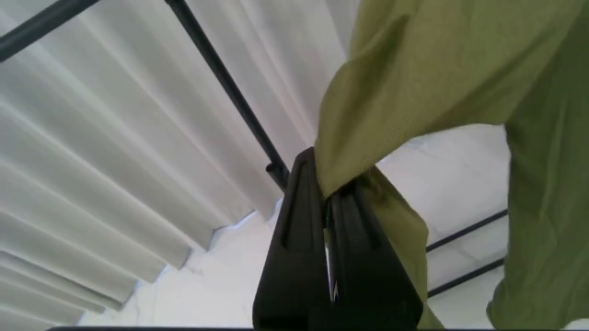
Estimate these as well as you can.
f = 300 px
pixel x=47, y=240 distance from lens = 3.8 ft
deeper object, pixel x=43, y=127 vs pixel x=452, y=143 = pixel x=452, y=143
pixel x=169, y=189 depth value = 4.1 ft
